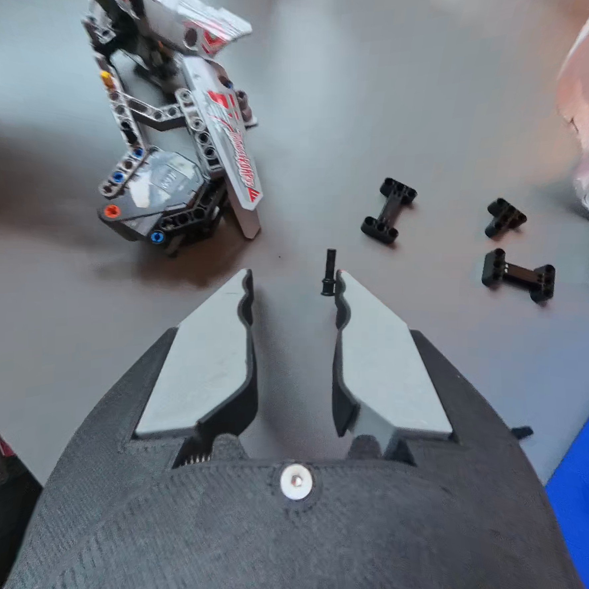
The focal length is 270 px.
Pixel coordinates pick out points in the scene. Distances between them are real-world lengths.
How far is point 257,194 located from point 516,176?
0.19 metres

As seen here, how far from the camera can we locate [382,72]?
0.676ft

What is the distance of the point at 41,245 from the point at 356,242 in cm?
19.0

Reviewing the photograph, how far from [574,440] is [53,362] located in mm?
292

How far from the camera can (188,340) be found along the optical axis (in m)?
0.09

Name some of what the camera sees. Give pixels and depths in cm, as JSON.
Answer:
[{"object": "grey table", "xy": [356, 82], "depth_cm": 20.2}, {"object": "small black pin", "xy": [329, 272], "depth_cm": 14.7}]

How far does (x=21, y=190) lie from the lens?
0.545 ft

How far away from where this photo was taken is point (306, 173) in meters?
0.18

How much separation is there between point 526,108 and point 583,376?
197 millimetres

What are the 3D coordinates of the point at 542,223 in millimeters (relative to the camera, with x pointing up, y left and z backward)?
(49, -169, -184)

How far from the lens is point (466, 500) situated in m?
0.05

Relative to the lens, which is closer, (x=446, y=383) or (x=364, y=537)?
(x=364, y=537)

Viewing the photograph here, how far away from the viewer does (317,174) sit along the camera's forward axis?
182 millimetres

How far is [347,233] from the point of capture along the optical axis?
173 millimetres

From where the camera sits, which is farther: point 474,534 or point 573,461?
point 573,461

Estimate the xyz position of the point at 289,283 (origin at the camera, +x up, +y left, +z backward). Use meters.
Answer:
(0.007, 0.003, -0.163)

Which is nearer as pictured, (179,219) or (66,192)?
(179,219)

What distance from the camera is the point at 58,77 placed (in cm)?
18.7
